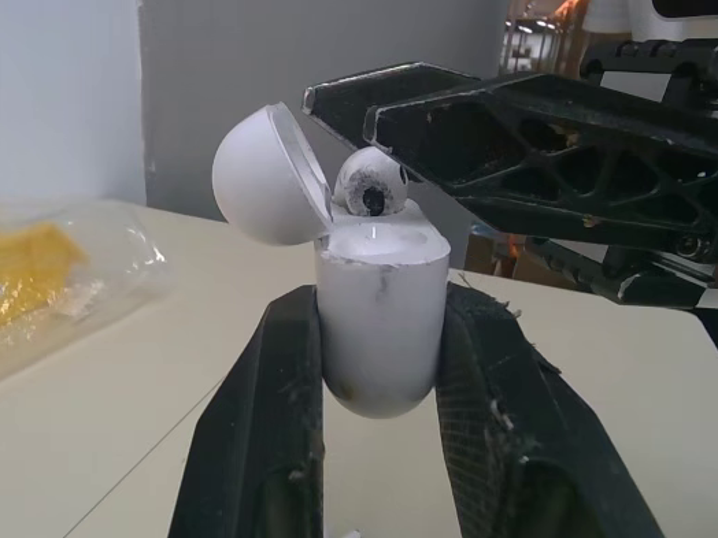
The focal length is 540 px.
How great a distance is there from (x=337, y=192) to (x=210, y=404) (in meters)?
0.039

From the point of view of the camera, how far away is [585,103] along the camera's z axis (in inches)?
3.43

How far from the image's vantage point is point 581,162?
0.302ft

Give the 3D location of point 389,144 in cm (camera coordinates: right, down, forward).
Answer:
(0.5, -2.0, 8.6)

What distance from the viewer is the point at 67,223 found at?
47.5 cm

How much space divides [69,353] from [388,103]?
1.325 feet

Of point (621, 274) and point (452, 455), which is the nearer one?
point (452, 455)

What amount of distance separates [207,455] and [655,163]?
8.6cm

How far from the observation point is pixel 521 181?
9.1cm

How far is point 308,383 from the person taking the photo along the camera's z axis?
0.222 feet

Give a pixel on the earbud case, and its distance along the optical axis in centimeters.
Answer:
[378, 352], 7.9 centimeters

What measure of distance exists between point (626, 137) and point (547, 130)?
0.014m

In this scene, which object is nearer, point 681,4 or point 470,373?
point 470,373

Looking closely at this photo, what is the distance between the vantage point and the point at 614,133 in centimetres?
8.9

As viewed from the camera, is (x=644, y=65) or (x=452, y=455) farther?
(x=644, y=65)

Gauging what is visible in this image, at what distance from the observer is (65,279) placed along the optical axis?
44.4 centimetres

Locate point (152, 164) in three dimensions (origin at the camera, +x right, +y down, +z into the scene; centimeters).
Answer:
(-32.2, -16.3, 81.8)

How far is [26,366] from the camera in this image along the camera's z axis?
38.7 cm
